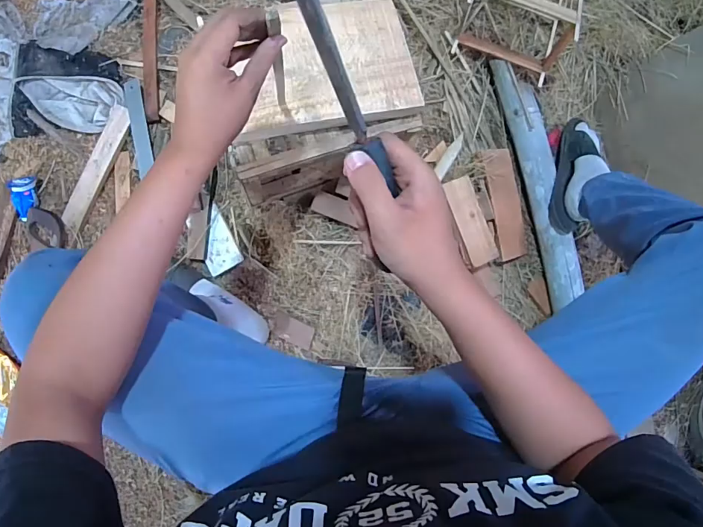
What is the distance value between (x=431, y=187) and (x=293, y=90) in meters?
0.354

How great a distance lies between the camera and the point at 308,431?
45.9cm

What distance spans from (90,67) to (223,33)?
0.678m

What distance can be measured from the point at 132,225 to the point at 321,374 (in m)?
0.259

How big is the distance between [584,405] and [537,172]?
25.09 inches

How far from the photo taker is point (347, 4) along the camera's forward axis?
0.631 meters

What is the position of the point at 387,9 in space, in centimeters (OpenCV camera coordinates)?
(6.3, -39.2, 63.6)

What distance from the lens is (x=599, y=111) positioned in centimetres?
93.8

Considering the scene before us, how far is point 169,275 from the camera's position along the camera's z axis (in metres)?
0.801

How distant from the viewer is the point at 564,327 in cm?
51.6

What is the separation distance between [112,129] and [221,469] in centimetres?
72.3

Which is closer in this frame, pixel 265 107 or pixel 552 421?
pixel 552 421

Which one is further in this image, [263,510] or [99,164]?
[99,164]

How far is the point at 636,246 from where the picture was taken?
58.3 cm

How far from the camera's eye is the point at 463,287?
0.355m

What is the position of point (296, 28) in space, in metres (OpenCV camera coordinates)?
(-0.079, -0.352, 0.620)

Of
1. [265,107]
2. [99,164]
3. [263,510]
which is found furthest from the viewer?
[99,164]

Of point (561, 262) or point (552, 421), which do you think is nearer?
point (552, 421)

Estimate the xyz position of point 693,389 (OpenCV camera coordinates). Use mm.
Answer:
(981, 397, 1007)

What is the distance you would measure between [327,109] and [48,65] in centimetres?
65.3

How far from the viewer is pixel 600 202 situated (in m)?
0.745

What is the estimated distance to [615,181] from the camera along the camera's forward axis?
0.739m

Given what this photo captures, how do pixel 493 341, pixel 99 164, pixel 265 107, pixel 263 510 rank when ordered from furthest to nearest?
pixel 99 164
pixel 265 107
pixel 493 341
pixel 263 510
